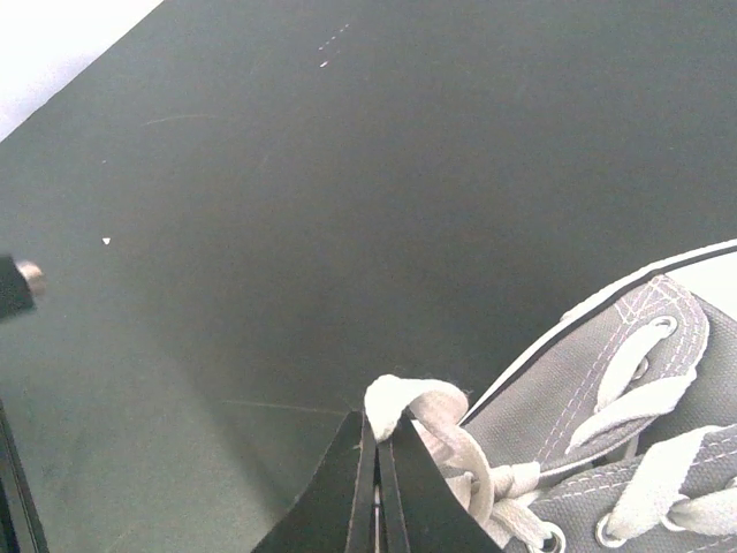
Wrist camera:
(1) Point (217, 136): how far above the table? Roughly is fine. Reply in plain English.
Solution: It's 0 centimeters up.
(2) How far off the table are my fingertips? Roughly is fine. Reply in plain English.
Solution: I'd estimate 10 centimeters.
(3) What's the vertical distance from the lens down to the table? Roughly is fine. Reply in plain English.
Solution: It's 19 centimeters up.
